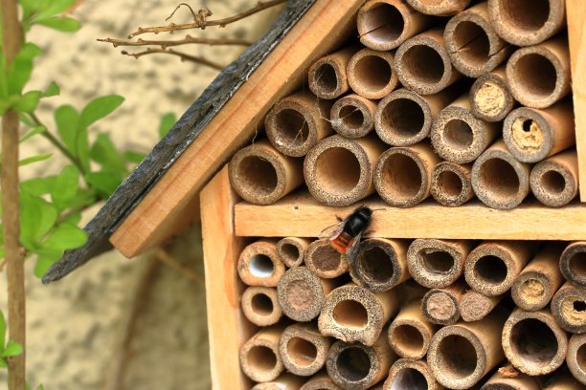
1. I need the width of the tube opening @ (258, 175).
Roughly 1.0 cm
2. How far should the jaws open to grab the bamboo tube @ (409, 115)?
Roughly 1.3 cm
